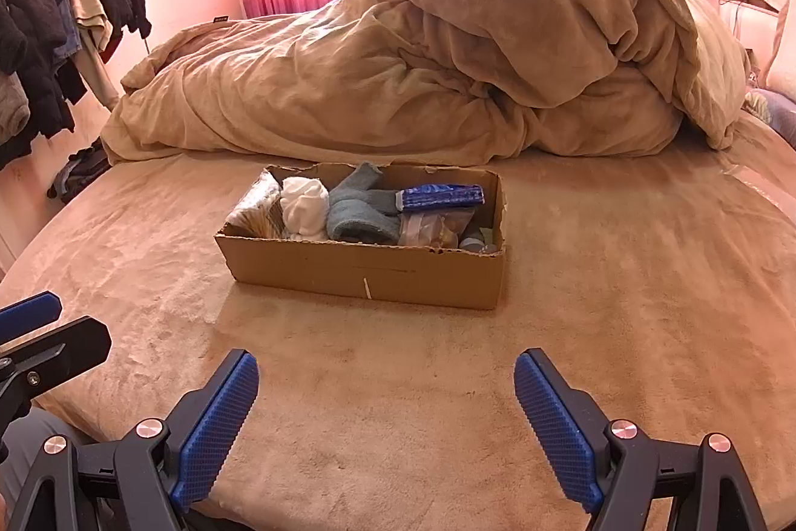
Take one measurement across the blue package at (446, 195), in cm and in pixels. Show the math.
True size ≈ 7.7 cm
Opposite edges: (396, 200), (483, 193)
Size in the image = √((483 − 396)² + (200 − 193)²) = 87 px
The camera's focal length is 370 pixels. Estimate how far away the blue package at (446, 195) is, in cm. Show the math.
Distance from the camera = focal length × true size / size in the image = 370 × 7.7 / 87 = 32.7 cm
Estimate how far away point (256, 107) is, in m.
0.542
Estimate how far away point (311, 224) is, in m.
0.330
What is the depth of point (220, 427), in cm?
8.7
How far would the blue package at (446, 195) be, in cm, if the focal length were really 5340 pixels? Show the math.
Distance from the camera = focal length × true size / size in the image = 5340 × 7.7 / 87 = 472.6 cm
